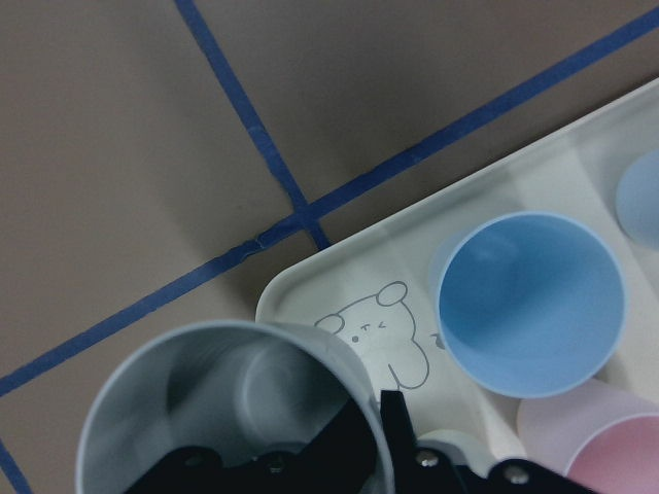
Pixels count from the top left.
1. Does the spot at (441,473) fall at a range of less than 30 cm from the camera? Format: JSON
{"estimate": true}
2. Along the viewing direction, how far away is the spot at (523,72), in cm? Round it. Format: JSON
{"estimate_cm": 27}
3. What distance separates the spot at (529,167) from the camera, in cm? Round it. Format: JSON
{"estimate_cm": 27}
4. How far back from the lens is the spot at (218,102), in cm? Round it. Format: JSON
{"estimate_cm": 27}
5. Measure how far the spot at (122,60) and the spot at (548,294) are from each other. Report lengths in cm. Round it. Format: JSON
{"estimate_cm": 26}
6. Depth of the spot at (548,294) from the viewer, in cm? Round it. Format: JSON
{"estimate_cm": 24}
